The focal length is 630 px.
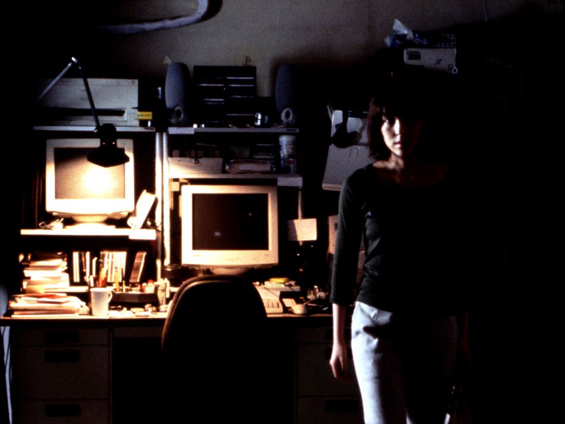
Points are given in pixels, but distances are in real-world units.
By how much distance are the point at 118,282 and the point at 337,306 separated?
1646 millimetres

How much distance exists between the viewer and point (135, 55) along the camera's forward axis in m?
3.45

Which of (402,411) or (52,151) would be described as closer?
(402,411)

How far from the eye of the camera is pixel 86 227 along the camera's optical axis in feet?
10.1

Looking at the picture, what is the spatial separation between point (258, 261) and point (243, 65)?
1.13 metres

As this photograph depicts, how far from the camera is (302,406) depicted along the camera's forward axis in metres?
2.82

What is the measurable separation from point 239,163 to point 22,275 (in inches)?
48.5

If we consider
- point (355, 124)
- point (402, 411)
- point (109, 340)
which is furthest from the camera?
point (355, 124)

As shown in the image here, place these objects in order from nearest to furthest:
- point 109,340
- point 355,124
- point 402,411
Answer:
point 402,411 → point 109,340 → point 355,124

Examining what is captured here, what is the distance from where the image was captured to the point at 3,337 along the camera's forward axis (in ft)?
9.86

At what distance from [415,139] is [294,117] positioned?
1.46m

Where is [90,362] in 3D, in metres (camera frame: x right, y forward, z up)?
(-0.86, 2.76, -0.68)

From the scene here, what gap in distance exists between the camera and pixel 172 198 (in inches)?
130

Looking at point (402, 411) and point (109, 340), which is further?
point (109, 340)

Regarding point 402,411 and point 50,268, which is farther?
point 50,268

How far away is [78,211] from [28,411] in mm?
960

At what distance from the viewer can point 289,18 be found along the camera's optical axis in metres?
3.55

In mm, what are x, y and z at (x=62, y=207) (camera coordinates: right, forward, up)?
(-1087, 3048, 22)

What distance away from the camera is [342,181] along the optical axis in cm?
330

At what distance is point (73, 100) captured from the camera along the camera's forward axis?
10.1ft

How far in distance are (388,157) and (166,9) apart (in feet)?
6.50

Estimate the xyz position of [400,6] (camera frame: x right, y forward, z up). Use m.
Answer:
(0.66, 3.59, 1.15)

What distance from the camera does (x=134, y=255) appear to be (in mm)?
3287
